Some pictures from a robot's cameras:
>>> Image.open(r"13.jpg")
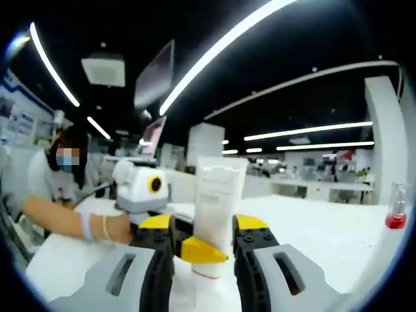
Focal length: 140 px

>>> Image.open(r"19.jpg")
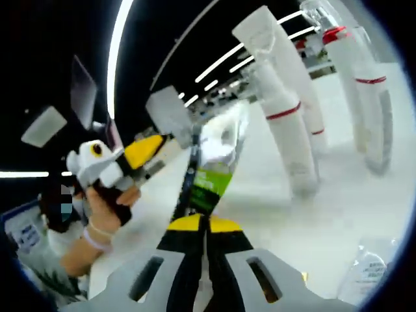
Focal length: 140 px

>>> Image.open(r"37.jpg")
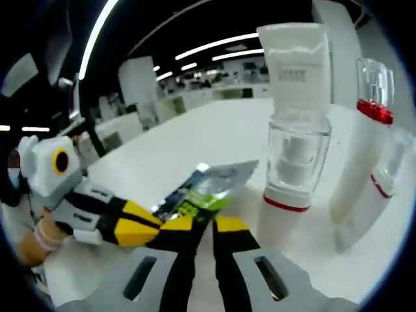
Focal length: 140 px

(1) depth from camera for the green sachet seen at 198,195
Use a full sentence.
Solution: The distance from the camera to the green sachet seen at 198,195 is 0.6 feet.
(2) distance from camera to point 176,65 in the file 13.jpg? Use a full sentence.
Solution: Measured from the camera, point 176,65 in the file 13.jpg is 7.4 feet away.
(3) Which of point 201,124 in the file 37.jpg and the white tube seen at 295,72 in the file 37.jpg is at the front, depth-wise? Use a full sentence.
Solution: Out of point 201,124 in the file 37.jpg and the white tube seen at 295,72 in the file 37.jpg, closest to the camera is the white tube seen at 295,72 in the file 37.jpg.
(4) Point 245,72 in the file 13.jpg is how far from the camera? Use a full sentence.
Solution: Point 245,72 in the file 13.jpg appears at a camera distance of 7.6 feet.
